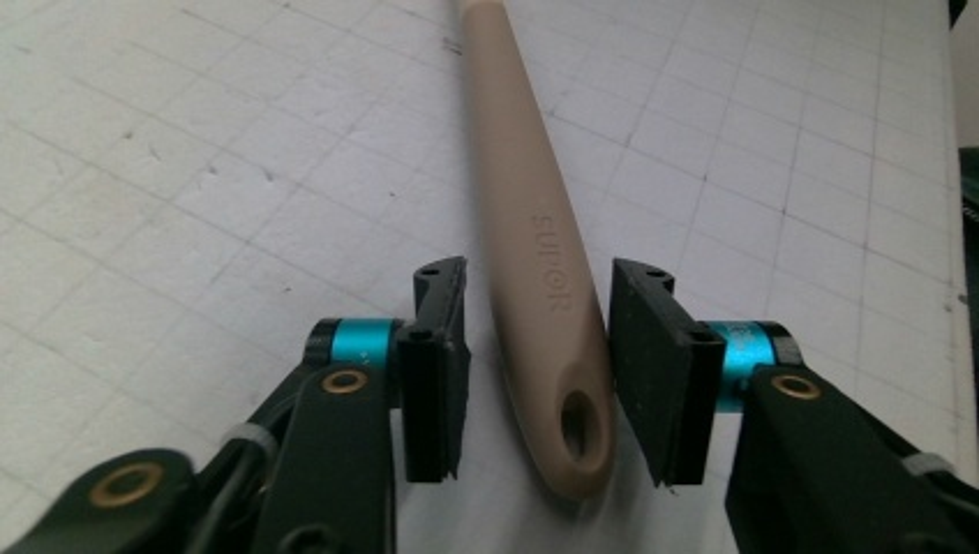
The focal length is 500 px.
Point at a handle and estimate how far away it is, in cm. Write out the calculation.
Pixel: (513, 174)
Edge pixels: (486, 258), (584, 242)
Apparent size = sqrt((584 - 486)^2 + (258 - 242)^2) = 99 px
Physical size: about 1.9 cm
Depth = focal length * physical size / apparent size = 500 * 1.9 / 99 = 9.6 cm
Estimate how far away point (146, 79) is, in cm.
14.0
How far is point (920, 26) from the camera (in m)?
0.200
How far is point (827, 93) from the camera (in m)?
0.172
